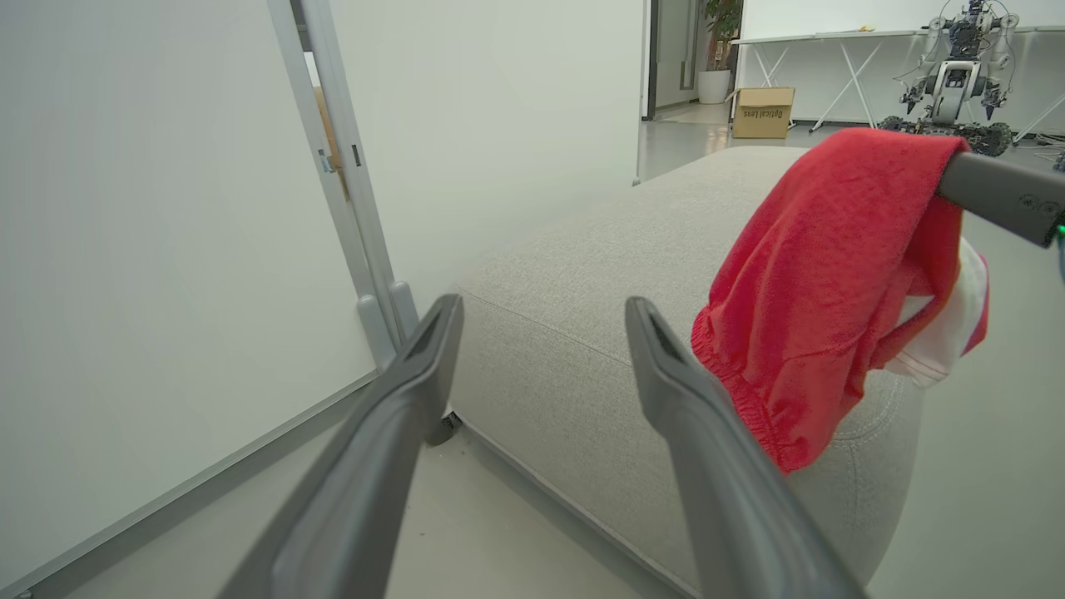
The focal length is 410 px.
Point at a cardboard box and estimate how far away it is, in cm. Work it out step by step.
Pixel: (762, 112)
Edge pixels: (735, 113), (790, 113)
Span in pixels = 790 − 735 = 55 px
True span ≈ 39.1 cm
Distance from the camera = focal length × true span ÷ span in pixels = 410 × 39.1 ÷ 55 = 291.5 cm
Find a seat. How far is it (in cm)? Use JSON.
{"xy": [599, 309], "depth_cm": 45.1}
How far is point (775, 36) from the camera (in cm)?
321.7
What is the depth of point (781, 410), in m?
0.233
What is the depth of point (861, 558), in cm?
30.5
